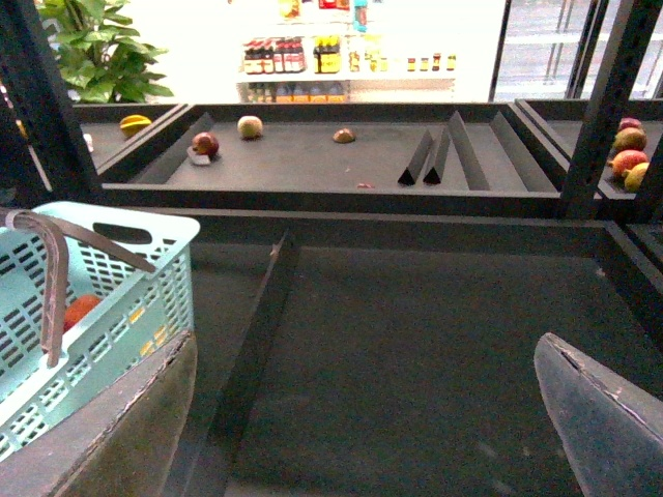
The distance between the lens and the basket at <143, 308> is 0.48 m.
The left-right offset of the basket at <143, 308> with respect to the end effector is 0.23 m to the left.
